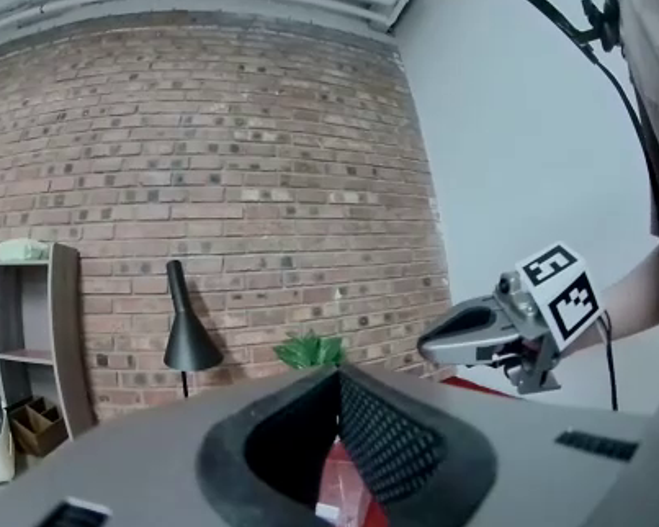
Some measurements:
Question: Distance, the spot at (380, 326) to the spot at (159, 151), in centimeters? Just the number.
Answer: 103.3

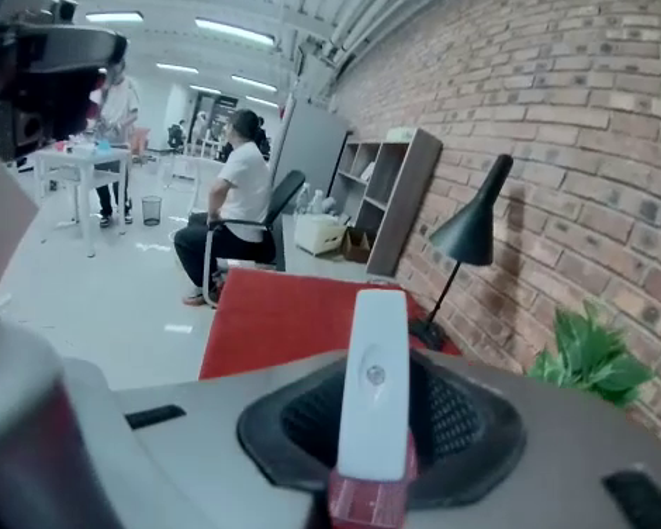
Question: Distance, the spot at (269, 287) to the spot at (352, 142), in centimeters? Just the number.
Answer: 116.6

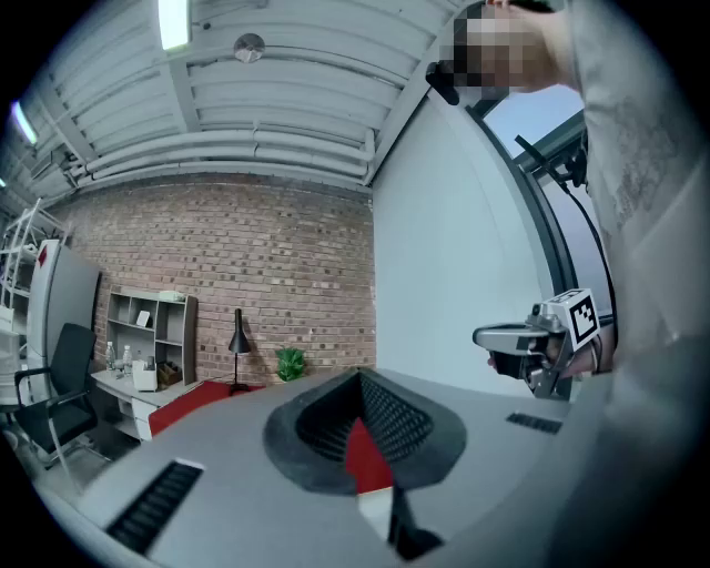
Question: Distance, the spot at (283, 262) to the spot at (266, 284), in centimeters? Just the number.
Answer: 21.6

